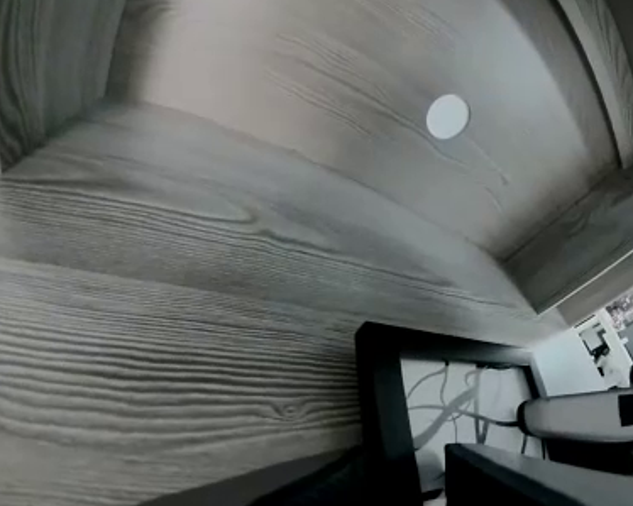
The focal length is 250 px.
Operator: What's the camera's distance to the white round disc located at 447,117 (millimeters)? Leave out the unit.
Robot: 242
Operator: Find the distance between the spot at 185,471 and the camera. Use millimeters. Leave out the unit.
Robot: 63
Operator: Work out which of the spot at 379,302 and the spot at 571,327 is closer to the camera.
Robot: spot at 379,302
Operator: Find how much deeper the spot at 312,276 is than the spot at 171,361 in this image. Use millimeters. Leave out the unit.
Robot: 64
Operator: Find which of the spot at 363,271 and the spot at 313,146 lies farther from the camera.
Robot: spot at 313,146
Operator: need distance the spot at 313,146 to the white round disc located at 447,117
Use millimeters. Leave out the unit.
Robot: 139
